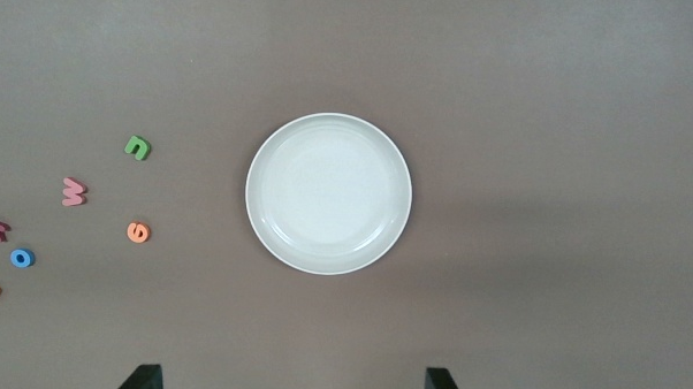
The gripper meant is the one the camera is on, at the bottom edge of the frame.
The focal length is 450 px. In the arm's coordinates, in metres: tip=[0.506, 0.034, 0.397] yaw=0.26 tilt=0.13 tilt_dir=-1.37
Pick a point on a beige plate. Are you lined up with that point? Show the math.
Beige plate: at (329, 195)
Going straight down, the gripper lands at: (317, 187)
Gap right in the image ≈ 0.015 m
Gap up in the image ≈ -0.010 m
Image right, in the arm's axes = (cos(yaw), sin(yaw)) = (cos(0.26), sin(0.26)) = (0.966, 0.257)
Image up, in the arm's axes = (-sin(yaw), cos(yaw)) = (-0.257, 0.966)
Move = gap right * image right + gap up * image up = 0.015 * (0.966, 0.257) + (-0.010) * (-0.257, 0.966) = (0.017, -0.006) m
Goal = tip + move = (0.506, 0.034) + (0.017, -0.006) = (0.523, 0.028) m
Distance to move = sqrt(0.017^2 + (-0.006)^2) = 0.018 m
Lined up (within 0.02 m)? 0.018 < 0.02, so yes
